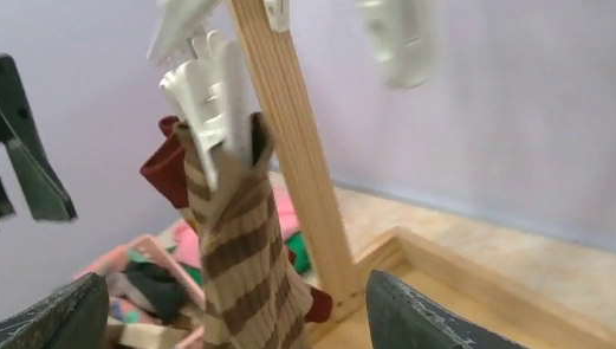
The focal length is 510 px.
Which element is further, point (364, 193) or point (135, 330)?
point (364, 193)

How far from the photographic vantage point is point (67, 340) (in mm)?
106

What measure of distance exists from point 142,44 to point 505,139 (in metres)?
0.646

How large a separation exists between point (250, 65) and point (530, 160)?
1.199ft

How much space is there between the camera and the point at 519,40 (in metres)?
0.576

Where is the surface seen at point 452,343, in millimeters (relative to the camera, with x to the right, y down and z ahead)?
(25, 30, 92)

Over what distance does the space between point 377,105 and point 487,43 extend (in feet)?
0.666

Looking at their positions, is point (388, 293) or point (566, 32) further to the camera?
point (566, 32)

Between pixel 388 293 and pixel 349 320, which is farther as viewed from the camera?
pixel 349 320

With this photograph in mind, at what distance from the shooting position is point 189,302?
2.249 feet

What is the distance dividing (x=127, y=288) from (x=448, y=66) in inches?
19.76

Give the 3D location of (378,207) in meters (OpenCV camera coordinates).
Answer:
(0.108, 0.053, 0.816)

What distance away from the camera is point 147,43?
94.3cm

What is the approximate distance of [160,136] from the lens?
3.235ft

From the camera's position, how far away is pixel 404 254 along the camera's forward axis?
0.661 m

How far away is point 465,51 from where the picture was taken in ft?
2.066

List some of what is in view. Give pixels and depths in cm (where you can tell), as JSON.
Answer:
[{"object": "wooden post", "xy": [287, 125], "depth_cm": 50.8}, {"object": "clipped striped sock", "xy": [252, 267]}]

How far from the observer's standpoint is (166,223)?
1.021 meters
